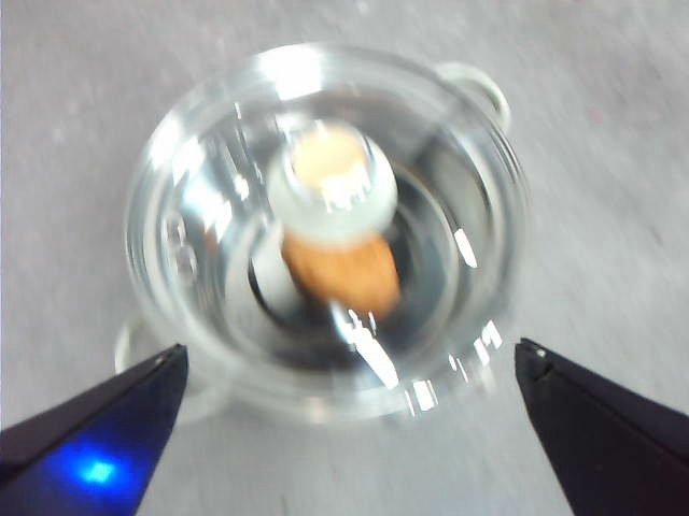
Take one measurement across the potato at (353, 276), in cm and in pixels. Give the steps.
Real size ~ 8.1 cm
Edges: (293, 276), (398, 276)
Apparent size = 398 - 293 = 105 px
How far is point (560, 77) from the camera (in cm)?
49.2
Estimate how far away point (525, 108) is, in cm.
48.2
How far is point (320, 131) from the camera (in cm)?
25.2
